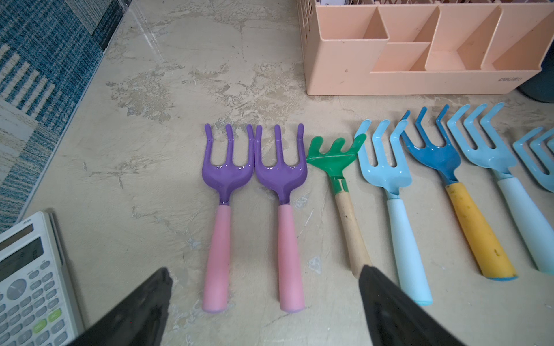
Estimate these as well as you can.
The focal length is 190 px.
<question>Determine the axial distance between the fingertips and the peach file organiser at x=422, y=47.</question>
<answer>~251 millimeters</answer>
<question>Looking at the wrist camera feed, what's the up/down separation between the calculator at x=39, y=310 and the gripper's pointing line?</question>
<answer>124 millimeters down</answer>
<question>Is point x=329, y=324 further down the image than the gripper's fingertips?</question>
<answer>Yes</answer>
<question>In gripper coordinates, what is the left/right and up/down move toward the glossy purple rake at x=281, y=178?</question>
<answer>17 millimeters to the right and 41 millimeters down</answer>
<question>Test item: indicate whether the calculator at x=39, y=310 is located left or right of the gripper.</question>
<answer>Left</answer>
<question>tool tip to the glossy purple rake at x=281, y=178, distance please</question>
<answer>~170 millimeters</answer>
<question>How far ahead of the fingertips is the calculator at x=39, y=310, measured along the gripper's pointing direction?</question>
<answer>~53 millimeters</answer>
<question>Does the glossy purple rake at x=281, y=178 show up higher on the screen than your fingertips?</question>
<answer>Yes</answer>
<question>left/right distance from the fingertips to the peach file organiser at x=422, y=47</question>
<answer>215 millimeters to the right</answer>
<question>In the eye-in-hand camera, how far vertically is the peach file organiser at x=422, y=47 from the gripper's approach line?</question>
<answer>107 millimeters up</answer>
